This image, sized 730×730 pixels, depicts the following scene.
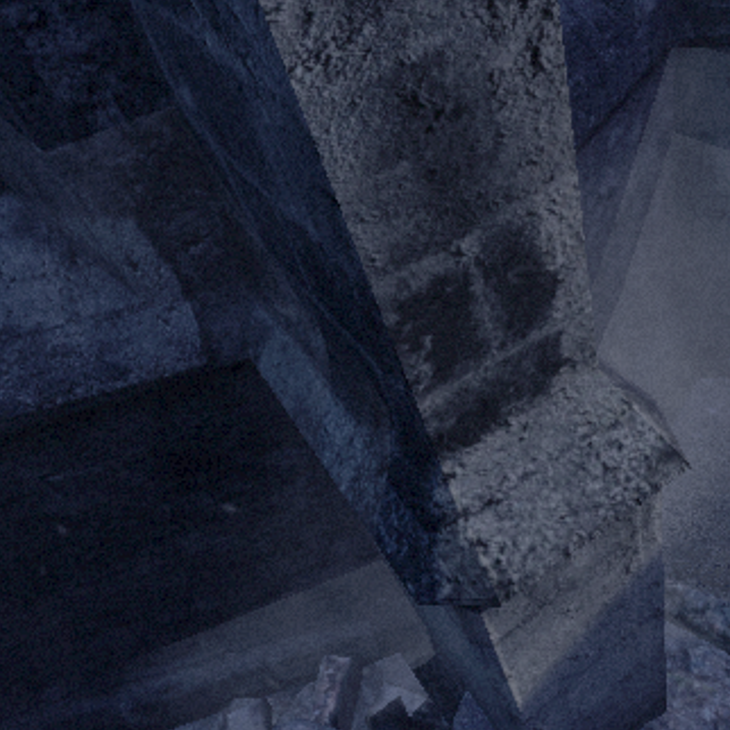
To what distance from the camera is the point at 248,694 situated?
419cm

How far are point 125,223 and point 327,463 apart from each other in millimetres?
1049

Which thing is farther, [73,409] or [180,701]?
[180,701]

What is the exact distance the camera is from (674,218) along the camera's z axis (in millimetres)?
4295

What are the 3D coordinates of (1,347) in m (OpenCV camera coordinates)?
(-1.21, -0.05, 2.78)

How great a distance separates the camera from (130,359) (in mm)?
2757

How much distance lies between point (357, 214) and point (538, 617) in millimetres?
1290

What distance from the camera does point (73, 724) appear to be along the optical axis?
4147 millimetres

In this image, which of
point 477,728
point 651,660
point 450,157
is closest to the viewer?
point 450,157

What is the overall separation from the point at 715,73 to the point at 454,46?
3.16 metres

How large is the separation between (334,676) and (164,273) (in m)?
2.45

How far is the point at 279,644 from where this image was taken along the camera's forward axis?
407 cm

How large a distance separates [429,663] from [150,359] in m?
2.09

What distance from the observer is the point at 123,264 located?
8.53 ft

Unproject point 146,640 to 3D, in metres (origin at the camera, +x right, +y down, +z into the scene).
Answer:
(-1.07, 1.40, 3.89)

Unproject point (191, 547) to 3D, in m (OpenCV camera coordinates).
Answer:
(-0.75, 0.83, 3.44)

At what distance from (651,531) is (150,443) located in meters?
1.90

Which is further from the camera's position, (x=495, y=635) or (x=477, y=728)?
(x=477, y=728)

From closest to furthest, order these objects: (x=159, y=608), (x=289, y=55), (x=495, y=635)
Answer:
(x=289, y=55) < (x=495, y=635) < (x=159, y=608)

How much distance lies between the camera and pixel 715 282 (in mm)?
4483

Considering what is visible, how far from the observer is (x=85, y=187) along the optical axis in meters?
2.42

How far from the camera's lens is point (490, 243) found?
4.64ft

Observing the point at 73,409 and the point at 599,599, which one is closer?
the point at 599,599
